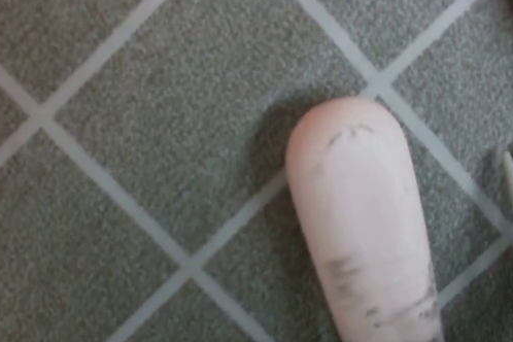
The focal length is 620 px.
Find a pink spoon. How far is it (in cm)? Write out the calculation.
Position in the image: (361, 238)
Opposite edges: (327, 305), (434, 277)
Apparent size = sqrt((434 - 327)**2 + (305 - 277)**2) = 111 px
True size ~ 1.9 cm
Distance = focal length * true size / apparent size = 620 * 1.9 / 111 = 10.6 cm
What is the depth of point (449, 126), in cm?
12.4
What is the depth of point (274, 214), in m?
0.124
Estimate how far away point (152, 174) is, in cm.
12.2
